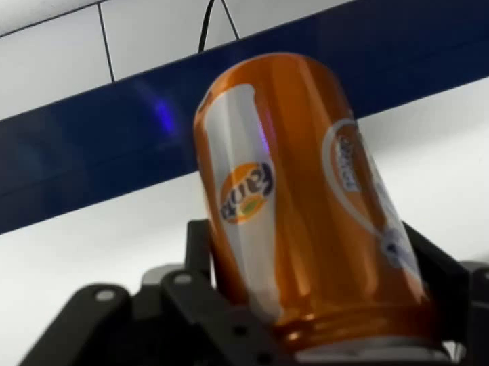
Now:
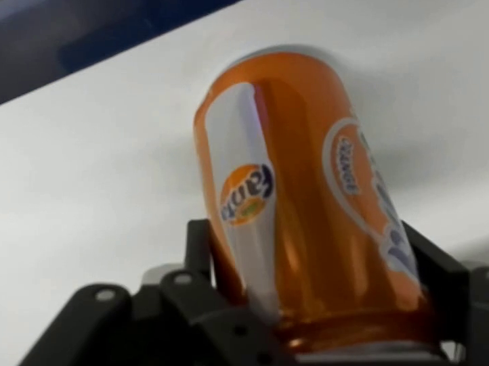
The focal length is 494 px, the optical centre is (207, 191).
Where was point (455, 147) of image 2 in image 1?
hidden
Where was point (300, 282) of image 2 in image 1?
moved
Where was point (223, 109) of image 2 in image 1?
moved
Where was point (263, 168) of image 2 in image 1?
moved
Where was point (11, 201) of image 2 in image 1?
[50, 271]
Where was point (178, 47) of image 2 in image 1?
[195, 182]
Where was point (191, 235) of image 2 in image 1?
on the gripper
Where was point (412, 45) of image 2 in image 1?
hidden
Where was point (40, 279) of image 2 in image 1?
hidden
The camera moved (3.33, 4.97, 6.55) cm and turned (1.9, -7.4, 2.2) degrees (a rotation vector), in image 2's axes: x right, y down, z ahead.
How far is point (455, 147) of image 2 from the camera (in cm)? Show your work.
Same point in image 1: hidden, so can't triangulate
Depth by eye ≈ 23.1 cm
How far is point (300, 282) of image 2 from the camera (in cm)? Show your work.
Same point in image 1: it moved, so can't triangulate
Depth by eye ≈ 12.4 cm
